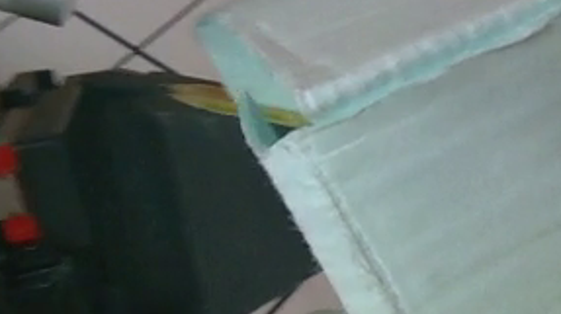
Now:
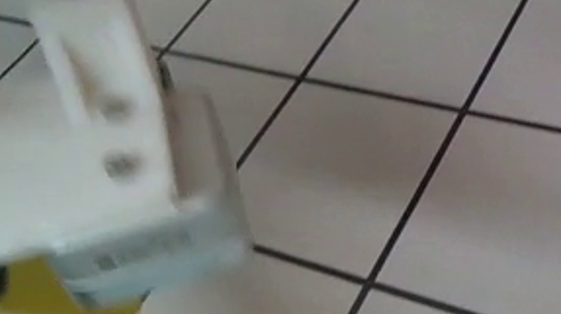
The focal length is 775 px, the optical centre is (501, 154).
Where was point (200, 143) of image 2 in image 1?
moved
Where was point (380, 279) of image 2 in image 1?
hidden
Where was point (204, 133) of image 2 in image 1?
moved
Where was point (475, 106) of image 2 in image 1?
out of view
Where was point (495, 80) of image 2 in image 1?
out of view
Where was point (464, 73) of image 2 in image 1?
out of view
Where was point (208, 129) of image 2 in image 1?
moved
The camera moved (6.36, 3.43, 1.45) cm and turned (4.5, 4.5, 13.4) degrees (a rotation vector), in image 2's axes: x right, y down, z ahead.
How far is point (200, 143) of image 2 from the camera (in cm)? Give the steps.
In image 1: it moved, so can't triangulate
Depth ≈ 17.2 cm
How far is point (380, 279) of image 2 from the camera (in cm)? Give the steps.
In image 1: hidden, so can't triangulate
Depth ≈ 33.0 cm
